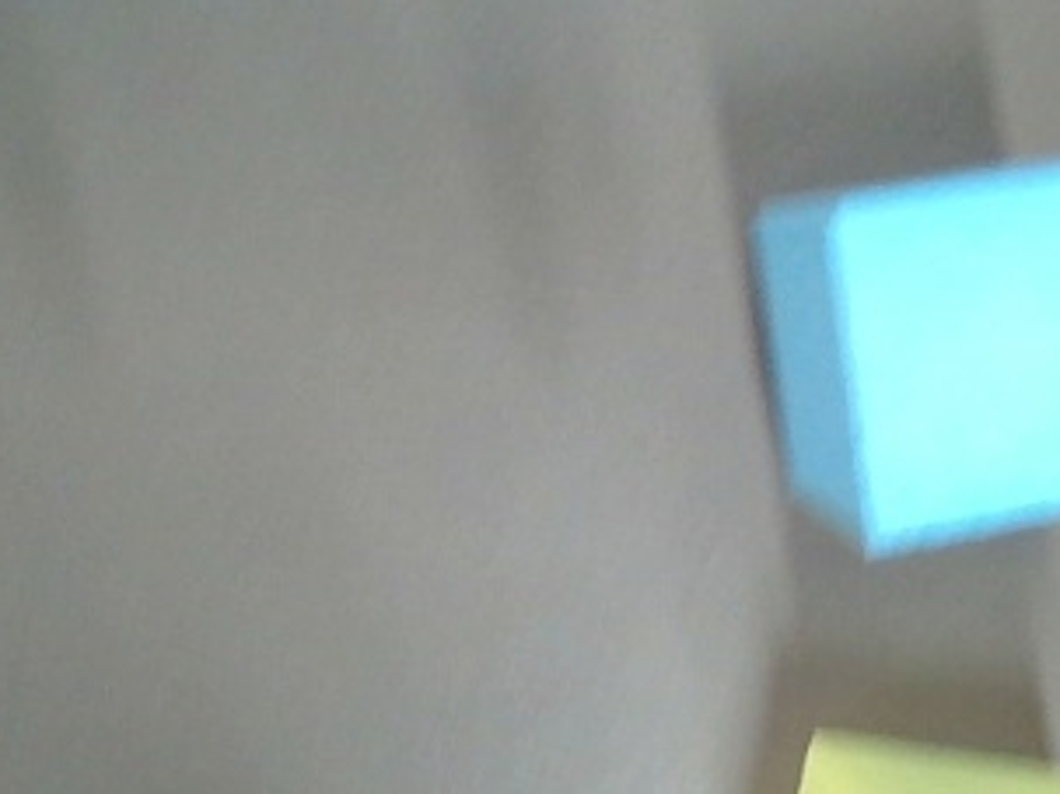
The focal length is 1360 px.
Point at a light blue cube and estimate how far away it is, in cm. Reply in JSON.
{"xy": [970, 327], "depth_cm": 23.9}
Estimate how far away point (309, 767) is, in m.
0.300
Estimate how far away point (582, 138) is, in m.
0.284
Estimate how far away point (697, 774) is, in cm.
31.0
